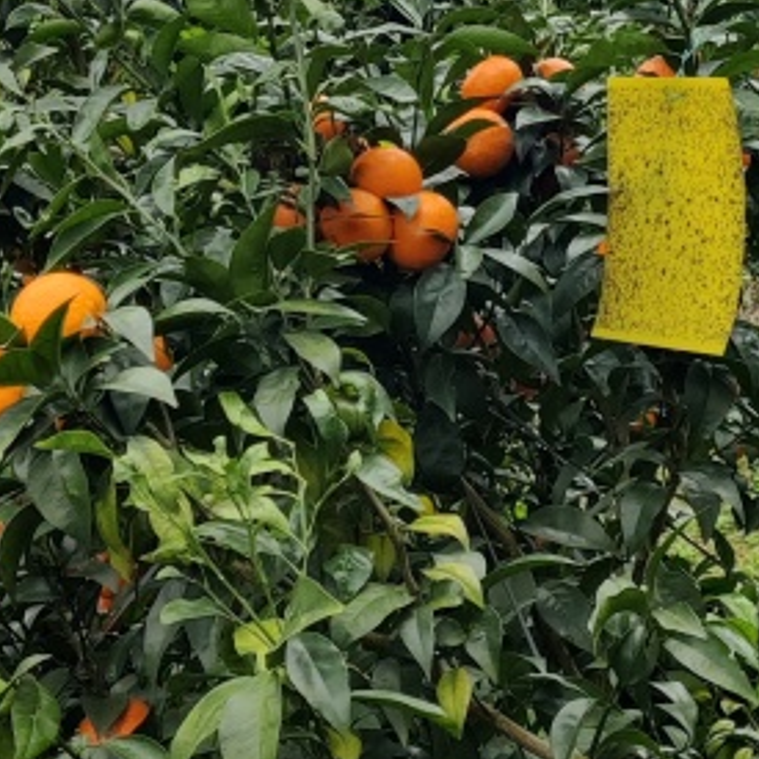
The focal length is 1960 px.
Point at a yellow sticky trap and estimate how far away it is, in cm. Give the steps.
Position in the image: (672, 213)
Opposite edges: (672, 346), (674, 78)
Span in the image = √((674 - 672)² + (346 - 78)²) = 268 px
Actual span ≈ 23.2 cm
Distance from the camera = focal length × actual span / span in the image = 1960 × 23.2 / 268 = 169.7 cm
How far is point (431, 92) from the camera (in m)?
1.802
